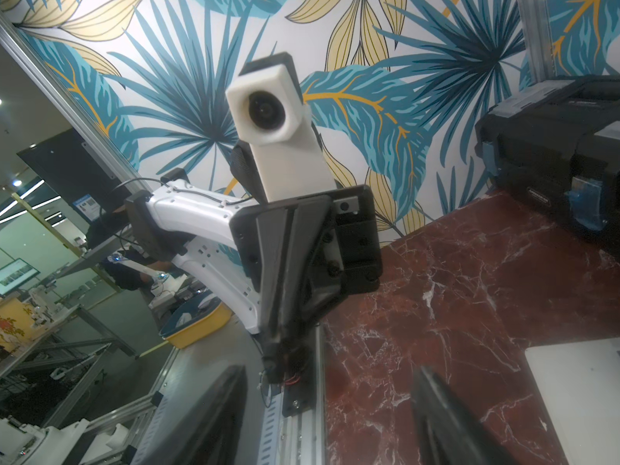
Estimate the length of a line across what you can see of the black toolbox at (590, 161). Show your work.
Physical size ≈ 29.1 cm
Opposite edges: (590, 76), (590, 240)
Size in the image = 240 - 76 = 164 px
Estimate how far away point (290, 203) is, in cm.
16.9
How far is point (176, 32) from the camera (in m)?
0.57
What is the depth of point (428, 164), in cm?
72.2
